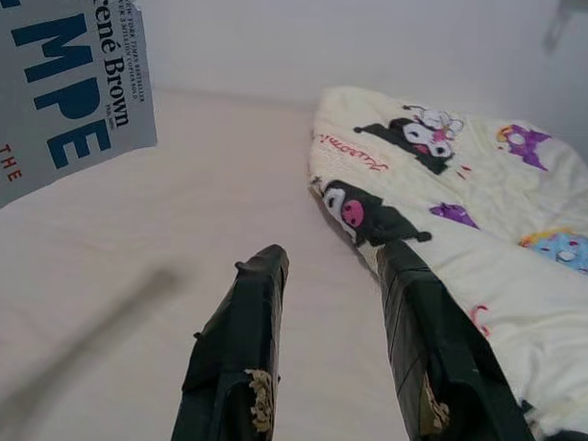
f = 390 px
Tell me the distance from the viewpoint to the spot at (339, 135). I need it in inches. A rough figure will do. Reply in plain English. About 32 in from the camera.
Quick one: depth of the spot at (428, 42), in inches? A rough figure will do. Reply in plain English. I'd estimate 36 in.
delta depth the spot at (352, 9) vs the spot at (275, 250), in inches? A rough figure will do. Reply in plain English. That's about 30 in.
Distance of the spot at (188, 262) from the lens, in inches? A rough figure will do. Reply in plain English. It's about 21 in away.
Does the camera see the spot at (241, 379) at a greater distance than the spot at (582, 76)? Yes or no? no
What's the as-the-crow-flies distance from the spot at (339, 135) to the spot at (188, 262), in inches? A rough figure will do. Reply in plain English. That's roughly 17 in.
